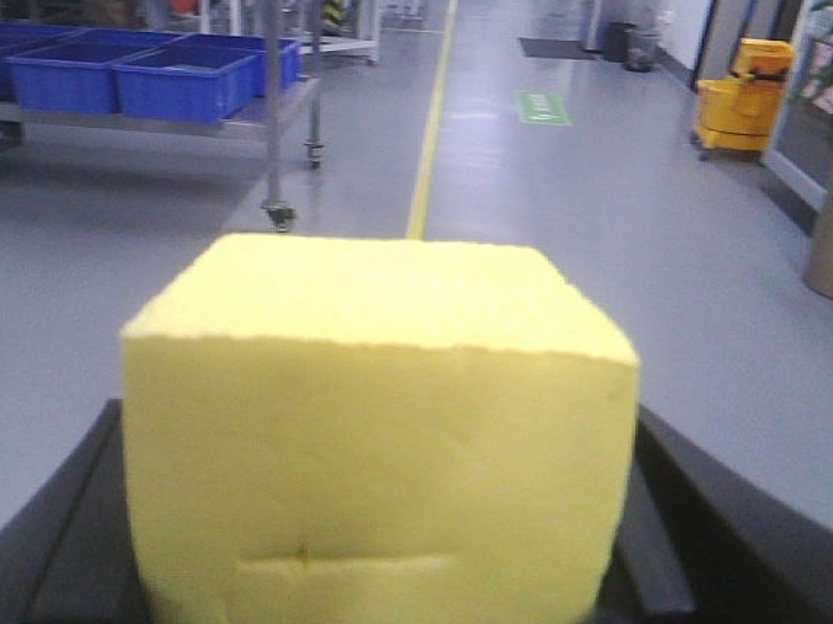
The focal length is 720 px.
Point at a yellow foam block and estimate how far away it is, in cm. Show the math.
Pixel: (378, 431)
Endpoints: (124, 429), (631, 429)
Apparent size = 631 − 124 = 507 px
Real size ≈ 5.3 cm
Distance from the camera = focal length × real size ÷ apparent size = 720 × 5.3 ÷ 507 = 7.5 cm
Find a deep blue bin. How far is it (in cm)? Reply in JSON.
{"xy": [253, 45], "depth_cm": 276.9}
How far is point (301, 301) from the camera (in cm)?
7.9
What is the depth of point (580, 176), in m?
3.075
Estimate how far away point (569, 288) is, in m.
0.096
